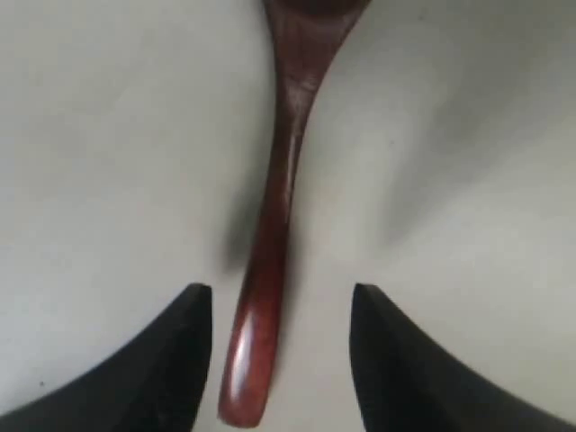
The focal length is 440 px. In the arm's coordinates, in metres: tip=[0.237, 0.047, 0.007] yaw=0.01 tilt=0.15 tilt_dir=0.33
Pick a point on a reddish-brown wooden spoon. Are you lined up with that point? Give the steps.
Reddish-brown wooden spoon: at (309, 29)
Where the gripper would land: (278, 290)
Error right in the picture: about 0.008 m
Error up in the picture: about 0.074 m
Picture right, in the arm's axes = (cos(yaw), sin(yaw)) = (cos(0.01), sin(0.01)) = (1.000, 0.010)
Picture up, in the arm's axes = (-sin(yaw), cos(yaw)) = (-0.010, 1.000)
Move = error right * picture right + error up * picture up = 0.008 * (1.000, 0.010) + 0.074 * (-0.010, 1.000) = (0.007, 0.074) m
Goal = tip + move = (0.237, 0.047) + (0.007, 0.074) = (0.244, 0.121) m
Length of the move = sqrt(0.007^2 + 0.074^2) = 0.074 m
Lined up (within 0.02 m)? 0.074 >= 0.02, so no
